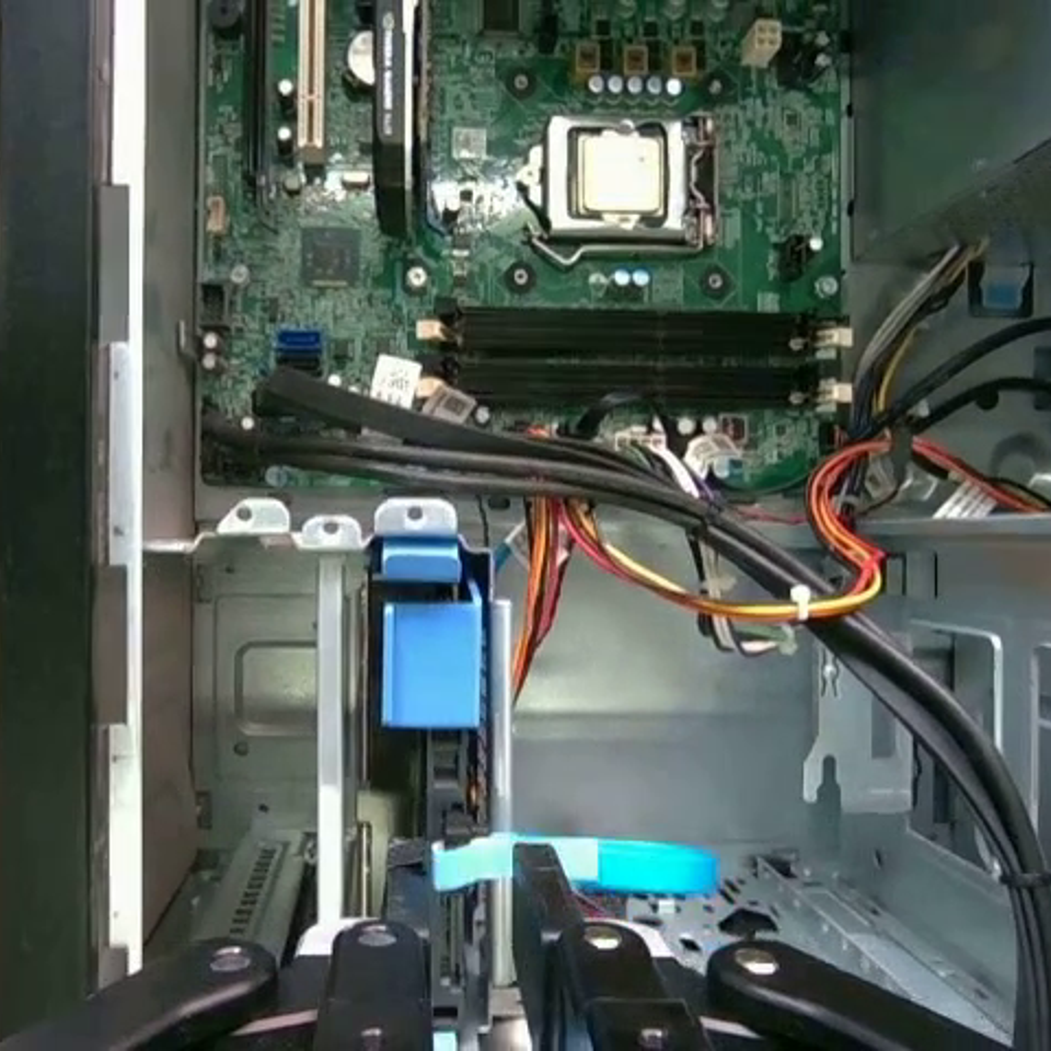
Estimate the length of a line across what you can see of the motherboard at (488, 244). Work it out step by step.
Physical size ≈ 24.4 cm
Endpoints: (200, 244), (839, 244)
Size in pixels = 839 − 200 = 639 px
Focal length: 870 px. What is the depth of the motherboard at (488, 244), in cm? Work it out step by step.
Distance = focal length × physical size ÷ size in pixels = 870 × 24.4 ÷ 639 = 33.2 cm
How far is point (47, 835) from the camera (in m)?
0.164
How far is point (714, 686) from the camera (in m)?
0.345
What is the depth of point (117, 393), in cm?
17.2
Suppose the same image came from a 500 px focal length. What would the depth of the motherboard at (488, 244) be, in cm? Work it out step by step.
Distance = focal length × physical size ÷ size in pixels = 500 × 24.4 ÷ 639 = 19.1 cm
